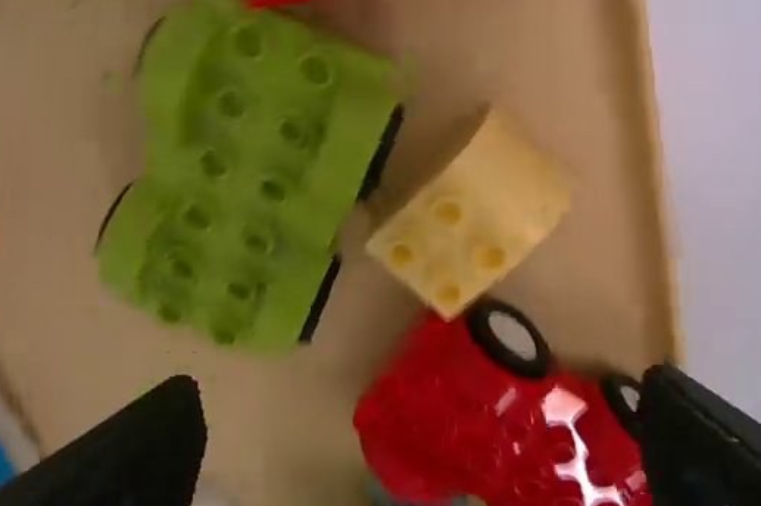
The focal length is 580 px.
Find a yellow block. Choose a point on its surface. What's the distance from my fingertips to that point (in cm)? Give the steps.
Where the fingertips would meet: at (420, 402), depth ≈ 9.5 cm
Yellow block: at (471, 215), depth ≈ 14.2 cm
Ahead = object depth − fingertip depth = 14.2 − 9.5 = 4.7 cm
Right of the fingertips ≈ 1.3 cm
Down from the fingertips ≈ -2.9 cm
Distance = √(ahead² + right² + down²) = √(4.7² + 1.3² + (-2.9)²) = 5.7 cm
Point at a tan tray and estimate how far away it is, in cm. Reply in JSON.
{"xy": [648, 130], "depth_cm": 15.0}
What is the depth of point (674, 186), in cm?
15.8
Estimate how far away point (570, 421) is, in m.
0.158
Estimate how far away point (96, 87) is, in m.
0.160
